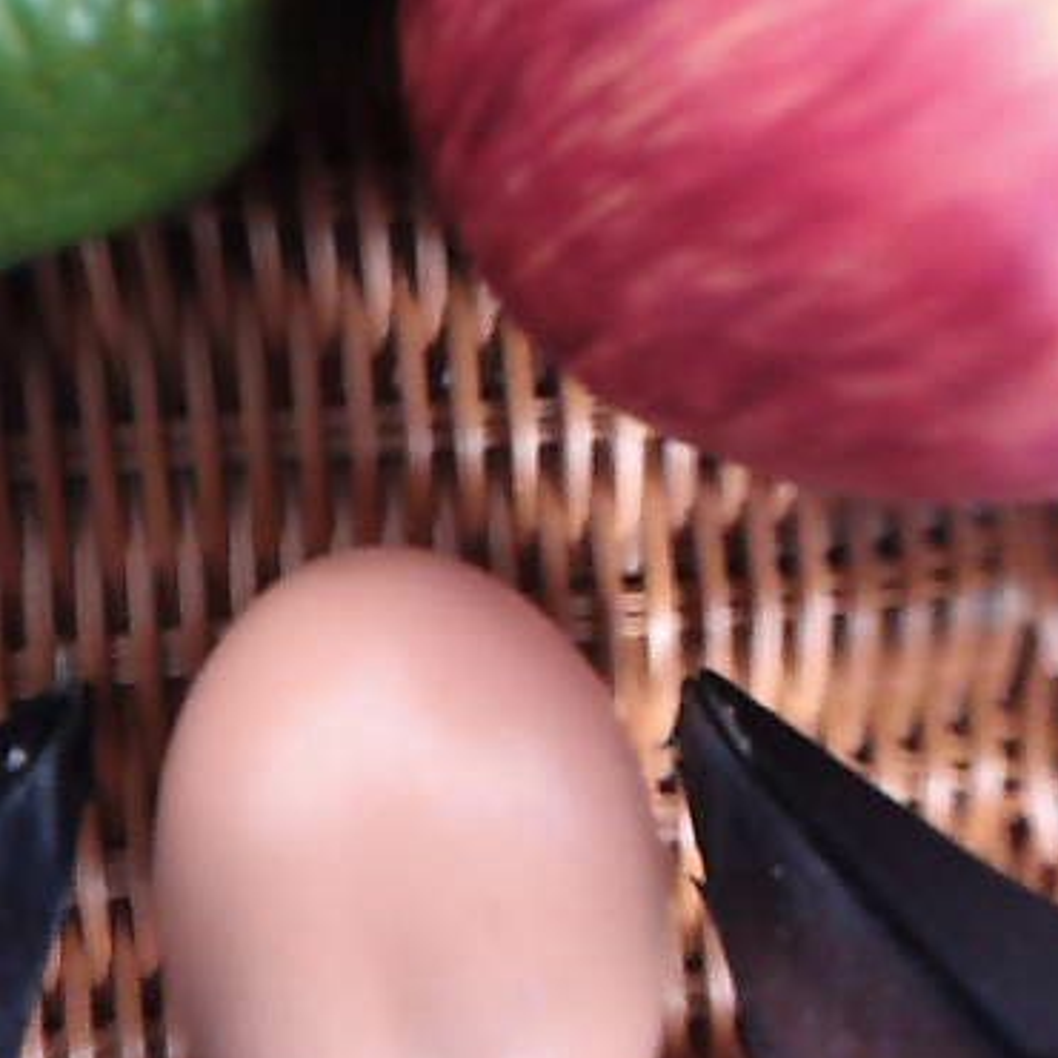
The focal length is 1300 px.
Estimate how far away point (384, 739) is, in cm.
9.9
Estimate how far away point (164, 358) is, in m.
0.130
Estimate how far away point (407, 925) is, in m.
0.098
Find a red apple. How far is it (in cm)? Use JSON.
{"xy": [842, 50], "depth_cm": 5.9}
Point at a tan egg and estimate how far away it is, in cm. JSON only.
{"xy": [410, 876], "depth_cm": 9.8}
